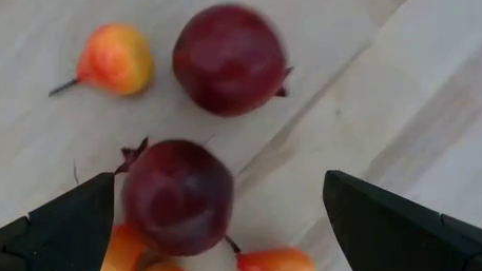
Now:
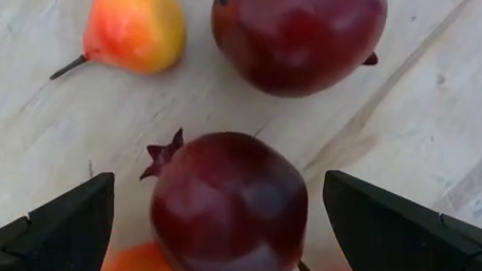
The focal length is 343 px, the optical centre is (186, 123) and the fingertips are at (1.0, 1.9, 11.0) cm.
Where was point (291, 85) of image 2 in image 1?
[225, 108]
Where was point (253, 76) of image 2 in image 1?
[200, 101]
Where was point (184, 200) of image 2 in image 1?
[145, 187]
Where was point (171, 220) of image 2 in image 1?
[137, 200]
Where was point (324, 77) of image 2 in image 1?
[248, 103]
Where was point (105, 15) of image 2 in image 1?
[95, 52]
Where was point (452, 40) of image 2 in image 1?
[345, 84]
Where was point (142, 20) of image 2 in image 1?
[122, 57]
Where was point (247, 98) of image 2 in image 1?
[198, 116]
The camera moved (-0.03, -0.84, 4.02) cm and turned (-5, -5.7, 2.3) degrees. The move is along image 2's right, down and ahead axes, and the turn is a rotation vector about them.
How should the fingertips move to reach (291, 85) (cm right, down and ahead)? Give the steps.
Same point in image 1: (225, 108)
Lens distortion: small
Corrected for the turn = (225, 108) rotated by (5, 5.7, -2.3) degrees = (259, 75)
Disparity in x = 259 - 291 = -32 px
Pixels from centre = 259 - 186 = 73 px
Depth = (focal length · move right - pixels from centre · move ahead) / disparity = (343 · (-0.03) - 73 · 4.02) / (-32) = (-10.29 - 293.46) / (-32) = -303.75 / (-32) = 9.5 cm
Right of the camera = (x - centre x) · depth / focal length = (291 - 186) · 9.5 / 343 = 2.9 cm
Down from the camera = (y - centre y) · depth / focal length = (85 - 123) · 9.5 / 343 = -1.1 cm
Offset = (right, down, depth) - fingertips = (2.9, -1.1, 9.5) - (1.0, 1.9, 11.0) = (1.9, -3.0, -1.5) cm
Between the fingers? no
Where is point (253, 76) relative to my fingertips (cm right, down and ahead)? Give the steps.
Same point in image 1: (200, 101)
Lens distortion: small
Corrected for the turn = (200, 101) rotated by (5, 5.7, -2.3) degrees = (233, 69)
Disparity in x = 233 - 253 = -20 px
Pixels from centre = 233 - 186 = 47 px
Depth = (focal length · move right - pixels from centre · move ahead) / disparity = (343 · (-0.03) - 47 · 4.02) / (-20) = (-10.29 - 188.94) / (-20) = -199.23 / (-20) = 10.0 cm
Right of the camera = (x - centre x) · depth / focal length = (253 - 186) · 10.0 / 343 = 2.0 cm
Down from the camera = (y - centre y) · depth / focal length = (76 - 123) · 10.0 / 343 = -1.4 cm
Offset = (right, down, depth) - fingertips = (2.0, -1.4, 10.0) - (1.0, 1.9, 11.0) = (1.0, -3.3, -1.0) cm
Between the fingers? no
